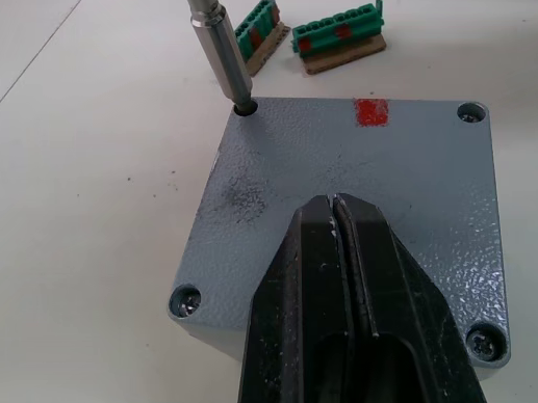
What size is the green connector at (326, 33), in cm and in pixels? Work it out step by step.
True size ≈ 4.8 cm
Edge pixels: (293, 46), (381, 14)
Size in pixels = √((381 - 293)² + (46 - 14)²) = 94 px
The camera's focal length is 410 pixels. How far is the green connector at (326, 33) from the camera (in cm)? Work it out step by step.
Distance from the camera = focal length × true size / size in pixels = 410 × 4.8 / 94 = 20.9 cm
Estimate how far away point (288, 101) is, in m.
0.127
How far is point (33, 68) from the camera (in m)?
0.255
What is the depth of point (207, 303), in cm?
9.6
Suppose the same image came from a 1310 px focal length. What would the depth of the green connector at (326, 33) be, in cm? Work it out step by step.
Distance from the camera = focal length × true size / size in pixels = 1310 × 4.8 / 94 = 66.9 cm
